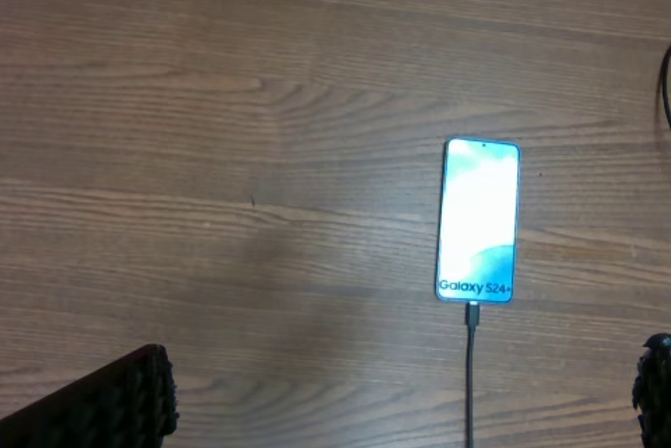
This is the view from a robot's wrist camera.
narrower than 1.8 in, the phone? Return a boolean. false
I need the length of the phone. approximately 6.2 in
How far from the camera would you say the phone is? approximately 17.6 in
